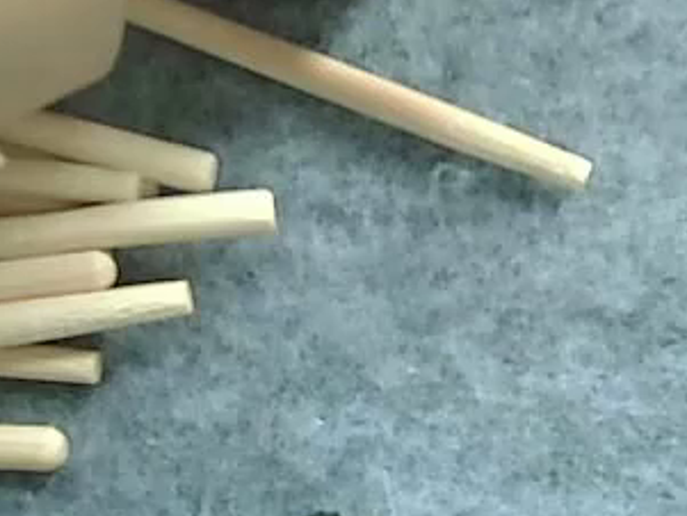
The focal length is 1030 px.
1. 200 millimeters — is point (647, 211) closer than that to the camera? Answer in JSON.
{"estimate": true}
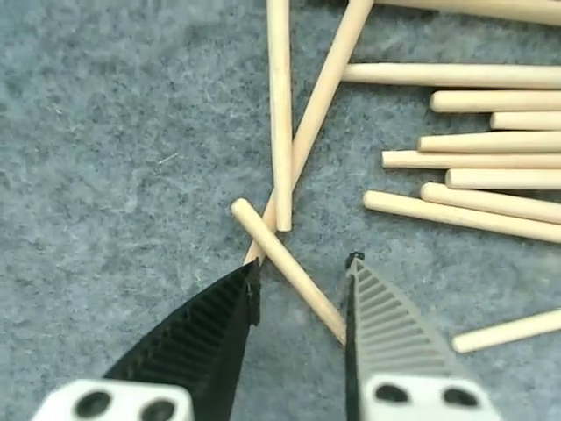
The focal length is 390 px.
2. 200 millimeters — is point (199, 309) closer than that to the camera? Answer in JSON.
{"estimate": true}
